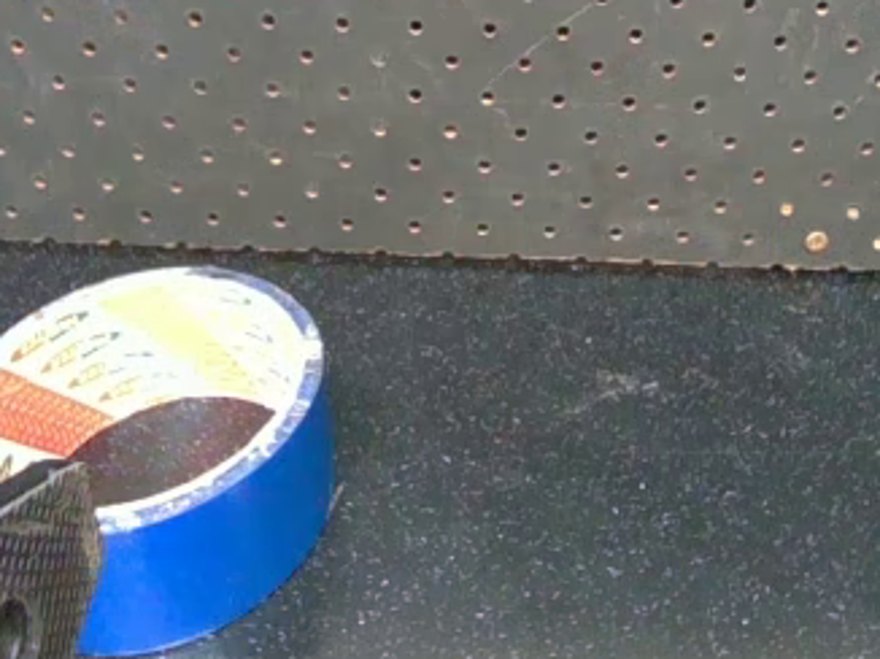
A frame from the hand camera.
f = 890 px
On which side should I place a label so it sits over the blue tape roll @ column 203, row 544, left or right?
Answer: left
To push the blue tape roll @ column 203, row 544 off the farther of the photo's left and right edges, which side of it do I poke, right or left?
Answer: left
